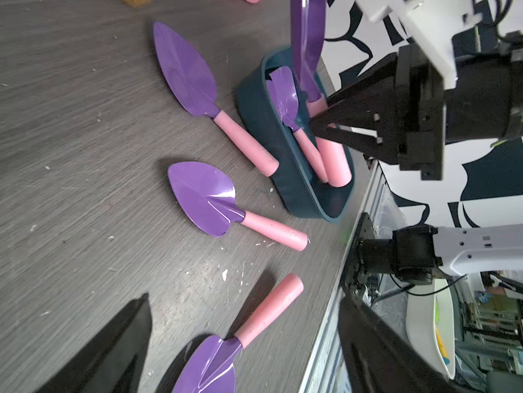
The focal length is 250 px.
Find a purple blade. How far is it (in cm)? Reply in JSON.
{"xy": [185, 69], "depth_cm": 29.2}
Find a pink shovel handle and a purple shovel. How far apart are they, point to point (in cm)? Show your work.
Pink shovel handle: pixel (289, 288), depth ~ 30.9 cm
Purple shovel: pixel (205, 384), depth ~ 24.0 cm
Difference in the image plane ~ 11.1 cm
Depth difference = 30.9 - 24.0 = 6.9 cm
Straight-line distance = sqrt(difference in the image plane**2 + depth difference**2) = sqrt(11.1**2 + 6.9**2) = 13.1 cm
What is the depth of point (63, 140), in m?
0.203
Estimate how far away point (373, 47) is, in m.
0.616
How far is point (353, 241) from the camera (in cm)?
52.5
